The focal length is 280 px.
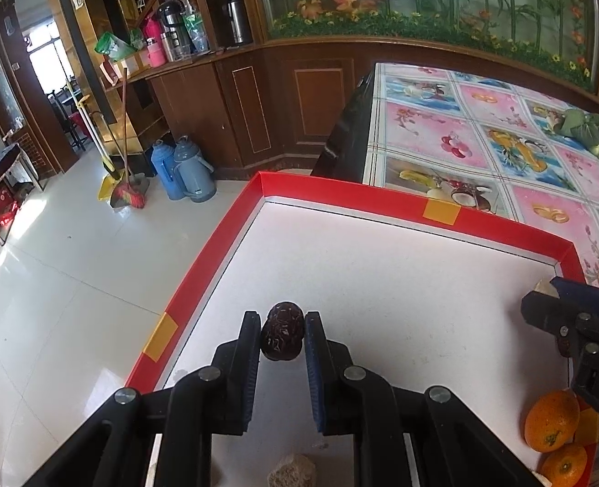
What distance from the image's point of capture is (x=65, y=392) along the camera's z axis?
2.600ft

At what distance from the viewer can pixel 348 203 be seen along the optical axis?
195 millimetres

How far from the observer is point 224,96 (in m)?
1.17

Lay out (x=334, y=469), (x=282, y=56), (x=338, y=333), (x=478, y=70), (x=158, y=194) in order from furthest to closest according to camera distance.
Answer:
(x=158, y=194)
(x=282, y=56)
(x=478, y=70)
(x=338, y=333)
(x=334, y=469)

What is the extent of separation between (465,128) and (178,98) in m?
1.36

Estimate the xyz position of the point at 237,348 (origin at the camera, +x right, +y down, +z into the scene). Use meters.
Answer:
(-0.020, 0.035, 0.088)

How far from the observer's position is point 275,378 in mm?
130

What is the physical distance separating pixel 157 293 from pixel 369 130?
3.754 ft

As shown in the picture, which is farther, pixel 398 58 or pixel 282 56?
pixel 282 56

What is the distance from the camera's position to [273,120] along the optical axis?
136.3cm

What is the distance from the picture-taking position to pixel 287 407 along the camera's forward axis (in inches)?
4.71

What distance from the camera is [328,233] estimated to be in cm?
19.1

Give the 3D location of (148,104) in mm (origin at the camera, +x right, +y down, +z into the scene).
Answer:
(-1016, -958, 1549)

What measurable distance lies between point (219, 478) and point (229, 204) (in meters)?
1.43

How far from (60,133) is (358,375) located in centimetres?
375.4

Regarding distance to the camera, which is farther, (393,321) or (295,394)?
(393,321)

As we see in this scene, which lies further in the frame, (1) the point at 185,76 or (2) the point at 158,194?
(2) the point at 158,194

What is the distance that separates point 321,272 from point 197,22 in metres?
1.52

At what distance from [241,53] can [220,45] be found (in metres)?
0.17

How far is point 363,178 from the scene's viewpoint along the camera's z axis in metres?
0.23

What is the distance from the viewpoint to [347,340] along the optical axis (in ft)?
0.47

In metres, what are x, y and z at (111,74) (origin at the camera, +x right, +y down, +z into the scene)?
(-1.089, -1.014, 1.162)

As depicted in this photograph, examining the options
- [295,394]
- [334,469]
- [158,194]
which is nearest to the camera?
[334,469]
